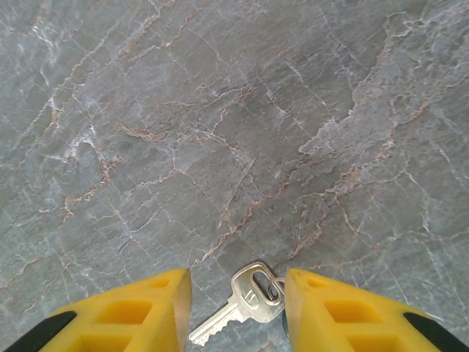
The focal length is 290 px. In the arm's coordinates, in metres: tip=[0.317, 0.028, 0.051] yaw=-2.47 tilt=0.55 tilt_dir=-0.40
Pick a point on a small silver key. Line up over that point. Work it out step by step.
Small silver key: at (248, 302)
Going straight down, the gripper lands at: (262, 253)
Error right in the image: about -0.007 m
Error up in the image: about -0.023 m
Image right, in the arm's axes = (cos(yaw), sin(yaw)) = (cos(-2.47), sin(-2.47)) = (-0.783, -0.622)
Image up, in the arm's axes = (-sin(yaw), cos(yaw)) = (0.622, -0.783)
Move = error right * image right + error up * image up = -0.007 * (-0.783, -0.622) + (-0.023) * (0.622, -0.783) = (-0.009, 0.022) m
New position = tip + move = (0.317, 0.028) + (-0.009, 0.022) = (0.308, 0.050) m
Length of the move = sqrt((-0.009)^2 + 0.022^2) = 0.024 m
Lined up already (within 0.02 m)? 0.024 >= 0.02, so no
